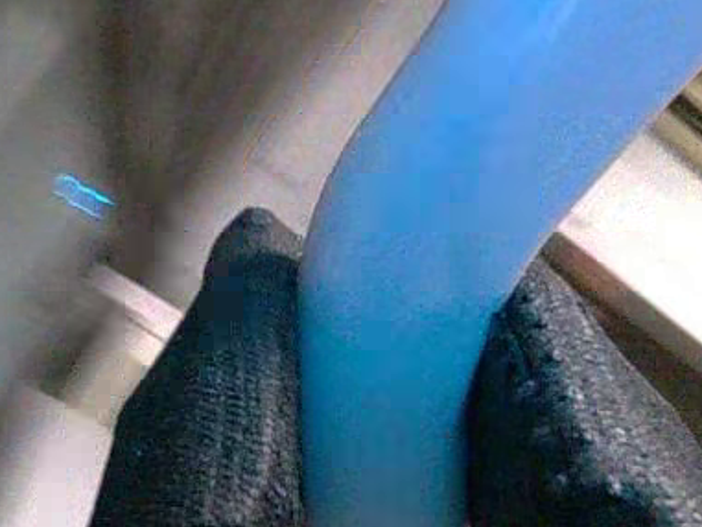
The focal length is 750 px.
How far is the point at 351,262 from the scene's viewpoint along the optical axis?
73mm

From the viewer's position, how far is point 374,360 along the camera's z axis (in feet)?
0.244

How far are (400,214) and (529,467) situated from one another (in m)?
0.024

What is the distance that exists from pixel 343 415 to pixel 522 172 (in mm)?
30

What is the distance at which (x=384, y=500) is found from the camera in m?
0.080

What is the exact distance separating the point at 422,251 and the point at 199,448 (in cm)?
2.7

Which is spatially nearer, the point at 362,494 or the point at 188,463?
the point at 188,463

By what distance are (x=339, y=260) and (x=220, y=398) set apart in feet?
0.063

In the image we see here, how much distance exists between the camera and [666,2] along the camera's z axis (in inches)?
2.58

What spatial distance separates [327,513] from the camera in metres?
0.081

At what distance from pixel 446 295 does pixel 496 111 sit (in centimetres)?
1.8

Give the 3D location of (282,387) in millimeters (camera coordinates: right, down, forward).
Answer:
(-6, 11, 67)

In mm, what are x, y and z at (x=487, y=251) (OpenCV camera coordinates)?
(13, -1, 71)

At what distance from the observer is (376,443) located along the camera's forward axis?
7.7 centimetres

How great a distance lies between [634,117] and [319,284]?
0.111 ft

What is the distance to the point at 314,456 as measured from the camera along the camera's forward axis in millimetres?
78

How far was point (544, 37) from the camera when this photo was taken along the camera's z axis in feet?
0.214

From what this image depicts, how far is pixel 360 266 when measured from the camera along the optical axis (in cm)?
7.3

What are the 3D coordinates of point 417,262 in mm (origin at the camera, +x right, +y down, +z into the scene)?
(6, 0, 71)
